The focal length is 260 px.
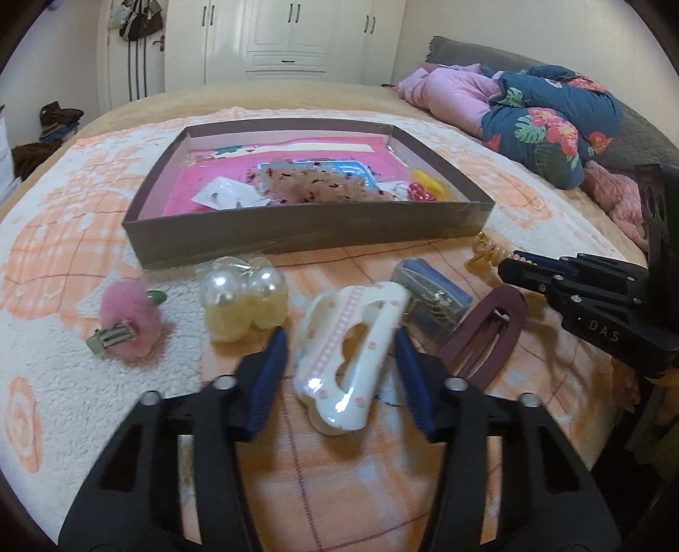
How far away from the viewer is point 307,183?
175mm

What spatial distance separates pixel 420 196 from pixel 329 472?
0.224 meters

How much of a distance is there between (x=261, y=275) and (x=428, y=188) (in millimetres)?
188

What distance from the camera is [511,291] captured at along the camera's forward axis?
150 mm

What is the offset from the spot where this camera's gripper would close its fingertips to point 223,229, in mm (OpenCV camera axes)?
(-70, -60, 17)

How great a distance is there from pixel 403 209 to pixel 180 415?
0.175 metres

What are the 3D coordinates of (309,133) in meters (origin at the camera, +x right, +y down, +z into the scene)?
(-0.041, -0.191, 0.327)

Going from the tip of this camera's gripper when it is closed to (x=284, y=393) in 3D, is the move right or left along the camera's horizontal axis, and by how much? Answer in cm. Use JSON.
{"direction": "left", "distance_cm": 2.4}

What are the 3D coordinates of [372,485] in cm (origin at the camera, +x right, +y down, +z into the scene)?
(1.4, 8.7, 7.9)

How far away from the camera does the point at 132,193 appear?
0.664 feet

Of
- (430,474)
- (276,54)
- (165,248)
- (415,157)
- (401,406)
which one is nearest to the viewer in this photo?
(430,474)

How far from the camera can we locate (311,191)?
0.172 m

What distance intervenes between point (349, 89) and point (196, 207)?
4.049 feet

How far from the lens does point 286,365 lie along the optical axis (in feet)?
0.365

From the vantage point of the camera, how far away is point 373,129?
0.348 meters

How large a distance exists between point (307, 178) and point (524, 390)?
197 millimetres

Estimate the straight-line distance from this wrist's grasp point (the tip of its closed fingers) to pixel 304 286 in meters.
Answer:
0.042

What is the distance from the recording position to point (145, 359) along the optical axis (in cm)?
9.9

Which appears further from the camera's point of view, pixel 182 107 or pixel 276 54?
pixel 276 54

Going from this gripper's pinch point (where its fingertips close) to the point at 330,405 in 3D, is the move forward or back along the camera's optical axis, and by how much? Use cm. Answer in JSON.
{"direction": "back", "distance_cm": 4.7}

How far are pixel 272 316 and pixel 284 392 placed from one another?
0.037 m

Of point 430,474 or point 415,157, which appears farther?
point 415,157

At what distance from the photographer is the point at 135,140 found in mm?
326

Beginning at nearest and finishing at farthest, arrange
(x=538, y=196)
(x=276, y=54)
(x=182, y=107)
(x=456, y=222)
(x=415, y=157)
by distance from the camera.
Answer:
(x=456, y=222)
(x=415, y=157)
(x=538, y=196)
(x=182, y=107)
(x=276, y=54)

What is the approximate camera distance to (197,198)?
18.9 cm

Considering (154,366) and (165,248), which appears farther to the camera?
(165,248)

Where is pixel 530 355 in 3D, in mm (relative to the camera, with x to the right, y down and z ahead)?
(124, 55, 129)
